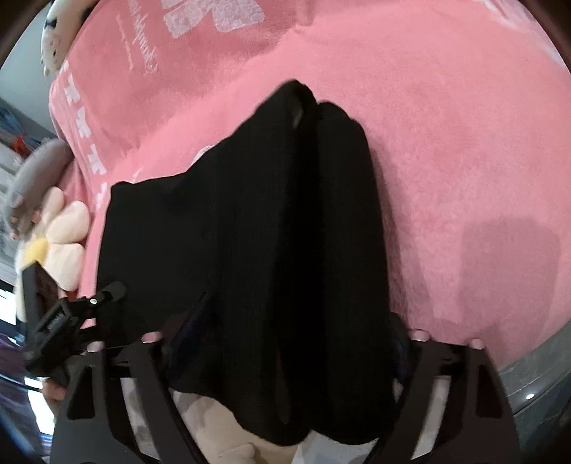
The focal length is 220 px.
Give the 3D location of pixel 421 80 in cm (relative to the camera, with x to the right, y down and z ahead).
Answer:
(11.4, -12.4, 12.2)

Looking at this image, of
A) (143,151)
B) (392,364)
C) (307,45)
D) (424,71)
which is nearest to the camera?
(392,364)

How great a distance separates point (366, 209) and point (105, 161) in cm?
79.3

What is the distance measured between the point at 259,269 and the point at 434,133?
135 millimetres

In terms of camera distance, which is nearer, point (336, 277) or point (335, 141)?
point (336, 277)

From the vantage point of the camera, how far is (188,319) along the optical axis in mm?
87

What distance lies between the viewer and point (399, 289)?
9.9cm

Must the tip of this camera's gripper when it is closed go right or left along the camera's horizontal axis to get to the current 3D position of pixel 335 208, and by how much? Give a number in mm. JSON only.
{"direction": "right", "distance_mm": 23}

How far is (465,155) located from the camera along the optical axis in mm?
92

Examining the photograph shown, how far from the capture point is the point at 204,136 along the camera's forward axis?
0.299 metres

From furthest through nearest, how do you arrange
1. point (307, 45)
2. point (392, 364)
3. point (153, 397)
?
1. point (307, 45)
2. point (392, 364)
3. point (153, 397)

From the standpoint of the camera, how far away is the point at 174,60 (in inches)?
13.30

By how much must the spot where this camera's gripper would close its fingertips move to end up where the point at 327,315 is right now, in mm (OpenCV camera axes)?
(18, 0, -40)

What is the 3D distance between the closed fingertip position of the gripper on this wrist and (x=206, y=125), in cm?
30.8

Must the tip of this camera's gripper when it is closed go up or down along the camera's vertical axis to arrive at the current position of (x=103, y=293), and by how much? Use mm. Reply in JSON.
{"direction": "down", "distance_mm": 23}

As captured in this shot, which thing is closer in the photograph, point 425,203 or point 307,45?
point 425,203

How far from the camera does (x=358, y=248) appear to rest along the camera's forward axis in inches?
3.60

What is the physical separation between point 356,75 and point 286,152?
0.142 m

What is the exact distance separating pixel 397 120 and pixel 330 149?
6.7cm

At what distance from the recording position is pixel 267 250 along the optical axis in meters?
0.093

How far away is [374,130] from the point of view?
5.26 inches

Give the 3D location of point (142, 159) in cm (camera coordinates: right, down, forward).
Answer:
(-32.2, -16.4, 40.4)

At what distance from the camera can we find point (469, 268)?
80mm

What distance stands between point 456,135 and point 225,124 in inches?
11.07

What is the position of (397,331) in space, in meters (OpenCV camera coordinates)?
(0.048, 0.043, 0.077)

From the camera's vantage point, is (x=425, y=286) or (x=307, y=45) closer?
(x=425, y=286)

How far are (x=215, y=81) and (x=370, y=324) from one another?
1.648ft
